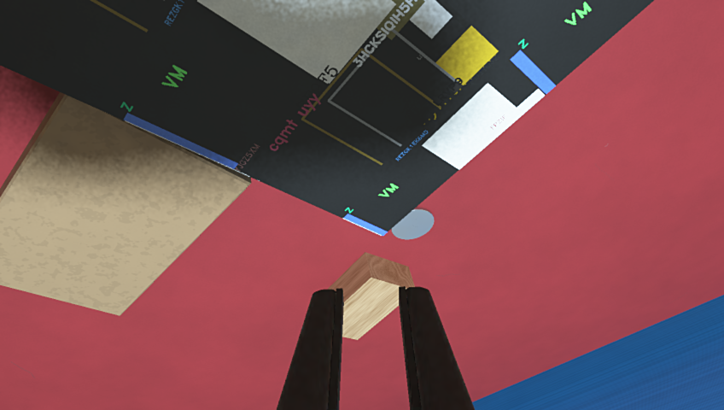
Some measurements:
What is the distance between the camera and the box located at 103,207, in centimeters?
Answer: roughly 17.3 cm
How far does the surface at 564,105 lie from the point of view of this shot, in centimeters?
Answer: roughly 21.5 cm
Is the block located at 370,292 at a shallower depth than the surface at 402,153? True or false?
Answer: false
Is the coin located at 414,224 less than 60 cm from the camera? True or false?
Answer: true
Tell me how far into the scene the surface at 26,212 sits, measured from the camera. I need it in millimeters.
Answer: roughly 168 mm
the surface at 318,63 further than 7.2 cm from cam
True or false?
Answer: true
